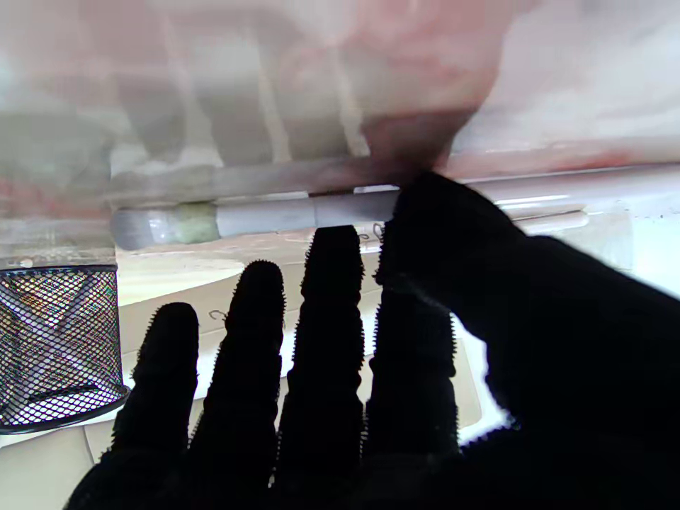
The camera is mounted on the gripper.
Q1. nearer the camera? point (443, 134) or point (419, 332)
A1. Point (443, 134)

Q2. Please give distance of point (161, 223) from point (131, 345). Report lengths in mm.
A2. 434mm

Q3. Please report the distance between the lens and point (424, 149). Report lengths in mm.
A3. 72mm

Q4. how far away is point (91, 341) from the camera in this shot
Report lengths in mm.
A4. 253mm

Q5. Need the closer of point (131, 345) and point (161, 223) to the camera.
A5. Point (161, 223)

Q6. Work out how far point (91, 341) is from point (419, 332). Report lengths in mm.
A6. 238mm

